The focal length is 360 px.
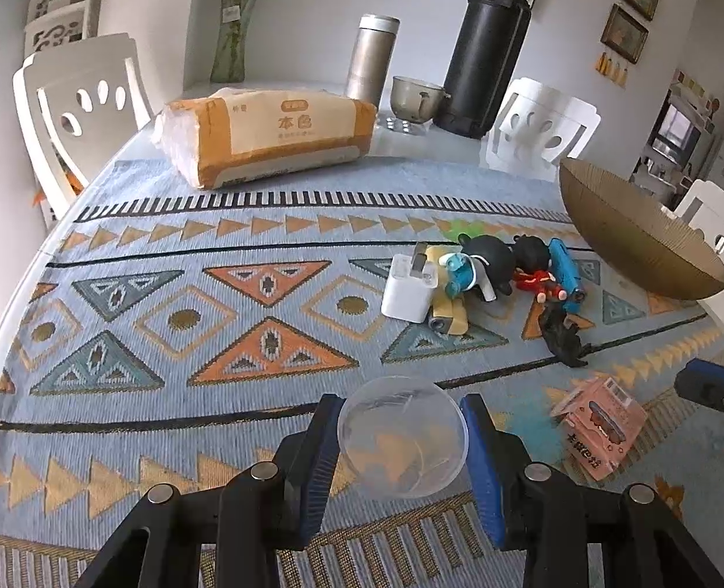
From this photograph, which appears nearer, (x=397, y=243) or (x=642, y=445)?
(x=642, y=445)

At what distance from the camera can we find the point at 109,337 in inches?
6.32

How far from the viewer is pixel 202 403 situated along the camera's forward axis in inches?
5.78

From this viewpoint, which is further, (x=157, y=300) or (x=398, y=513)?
(x=157, y=300)

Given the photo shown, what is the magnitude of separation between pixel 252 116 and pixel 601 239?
34.6 cm

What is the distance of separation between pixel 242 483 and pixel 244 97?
29.6 centimetres

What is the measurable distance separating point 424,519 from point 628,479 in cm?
12.6

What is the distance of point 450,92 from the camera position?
59.3 centimetres

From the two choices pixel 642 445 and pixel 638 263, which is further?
pixel 638 263

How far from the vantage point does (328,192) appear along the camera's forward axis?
1.048 feet

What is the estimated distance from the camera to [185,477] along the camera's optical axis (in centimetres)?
11.9

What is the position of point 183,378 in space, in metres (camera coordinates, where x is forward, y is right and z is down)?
(0.154, -0.087, 0.039)

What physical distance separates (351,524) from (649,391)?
9.04 inches

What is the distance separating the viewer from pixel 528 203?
0.411 metres

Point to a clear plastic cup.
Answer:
[403,438]

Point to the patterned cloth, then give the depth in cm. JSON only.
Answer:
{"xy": [170, 325], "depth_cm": 17.6}

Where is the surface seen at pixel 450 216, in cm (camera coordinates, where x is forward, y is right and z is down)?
(32.8, 8.3, -7.4)

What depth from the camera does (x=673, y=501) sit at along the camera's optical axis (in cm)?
12.5

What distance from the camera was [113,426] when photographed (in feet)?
0.413
